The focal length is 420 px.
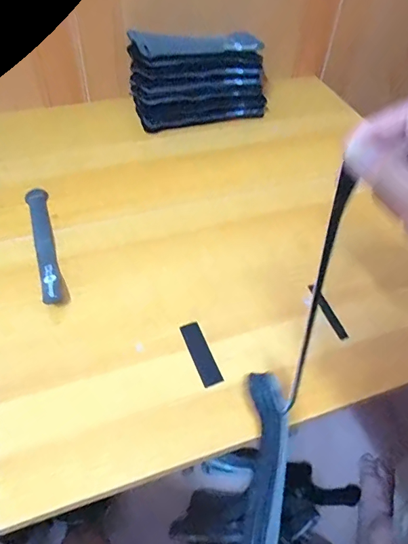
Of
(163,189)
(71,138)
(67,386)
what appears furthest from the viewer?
(71,138)

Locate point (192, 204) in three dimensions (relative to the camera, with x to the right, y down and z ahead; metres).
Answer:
(-0.015, -0.088, 0.547)

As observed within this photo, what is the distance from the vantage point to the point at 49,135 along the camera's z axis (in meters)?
0.629

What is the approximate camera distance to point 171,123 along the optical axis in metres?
0.660

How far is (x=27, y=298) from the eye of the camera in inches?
17.17

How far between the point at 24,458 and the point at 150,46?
1.791ft

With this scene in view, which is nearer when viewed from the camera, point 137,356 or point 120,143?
point 137,356

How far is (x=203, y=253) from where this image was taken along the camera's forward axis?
1.612ft

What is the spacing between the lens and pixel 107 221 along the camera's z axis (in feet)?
1.687

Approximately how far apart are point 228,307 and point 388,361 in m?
0.168

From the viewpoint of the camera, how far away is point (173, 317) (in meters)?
0.427

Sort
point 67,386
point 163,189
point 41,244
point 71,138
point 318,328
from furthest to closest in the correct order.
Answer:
point 71,138
point 163,189
point 41,244
point 318,328
point 67,386

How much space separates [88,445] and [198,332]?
0.144 metres

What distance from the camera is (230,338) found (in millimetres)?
419

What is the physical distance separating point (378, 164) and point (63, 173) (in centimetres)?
44.6

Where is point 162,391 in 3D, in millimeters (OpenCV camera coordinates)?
(-38, 107, 378)

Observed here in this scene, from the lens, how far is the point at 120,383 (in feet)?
1.255

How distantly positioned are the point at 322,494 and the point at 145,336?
23.15 inches

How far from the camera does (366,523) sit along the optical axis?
0.751m

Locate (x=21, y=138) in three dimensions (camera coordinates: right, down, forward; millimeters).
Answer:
(-265, -194, 607)

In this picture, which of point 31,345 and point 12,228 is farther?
point 12,228

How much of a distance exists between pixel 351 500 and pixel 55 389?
2.167 ft

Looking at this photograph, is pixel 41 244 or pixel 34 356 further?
pixel 41 244
